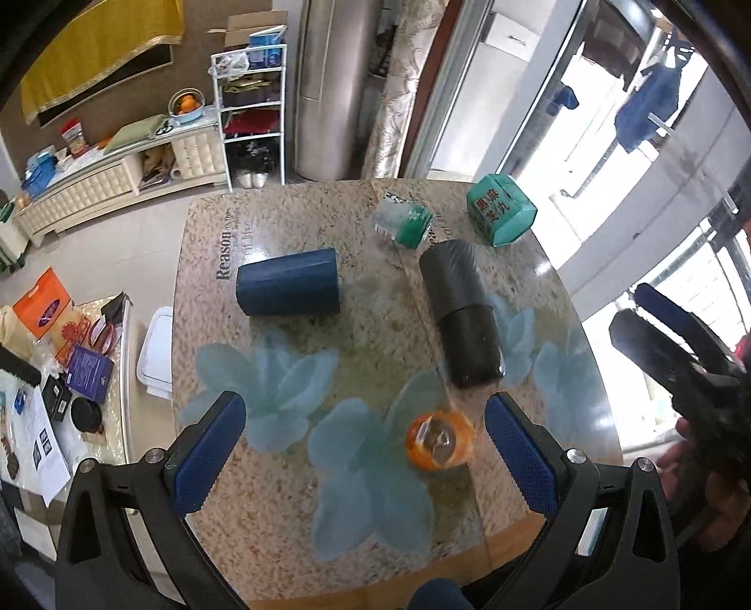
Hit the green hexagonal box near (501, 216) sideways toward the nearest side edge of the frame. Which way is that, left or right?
right

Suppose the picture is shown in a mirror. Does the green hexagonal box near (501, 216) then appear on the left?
yes

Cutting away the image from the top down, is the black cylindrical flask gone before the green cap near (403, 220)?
no

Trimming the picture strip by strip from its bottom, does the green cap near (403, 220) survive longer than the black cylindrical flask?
yes

